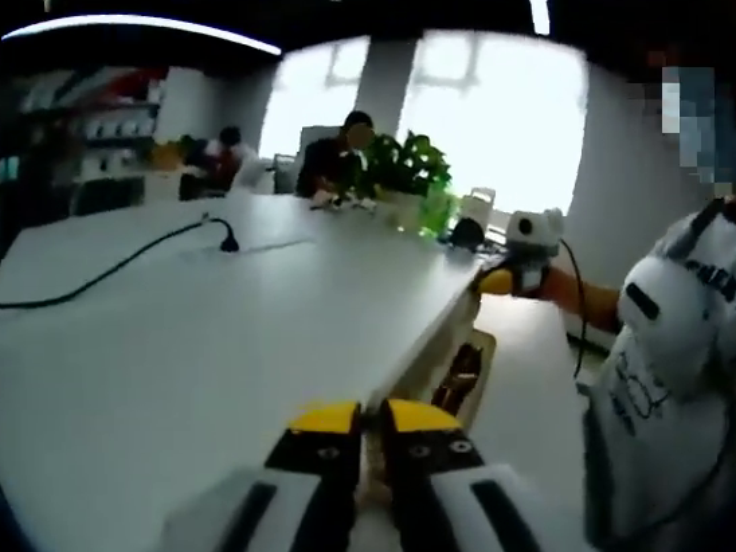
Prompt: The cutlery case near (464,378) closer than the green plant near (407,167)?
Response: Yep

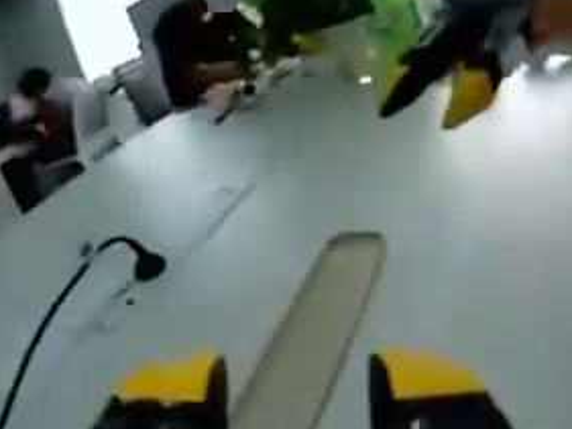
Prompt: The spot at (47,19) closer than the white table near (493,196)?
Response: Nope

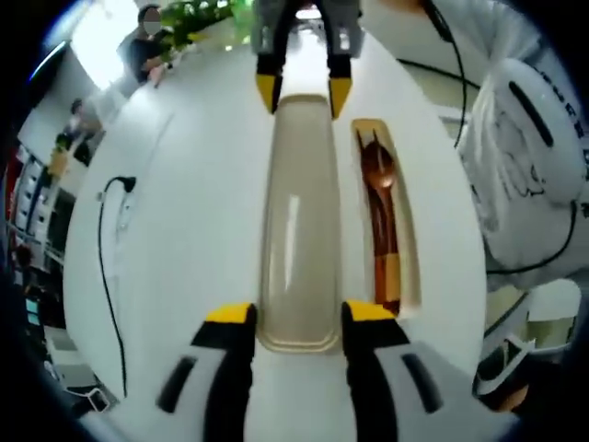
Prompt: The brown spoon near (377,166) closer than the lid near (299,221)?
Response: Nope

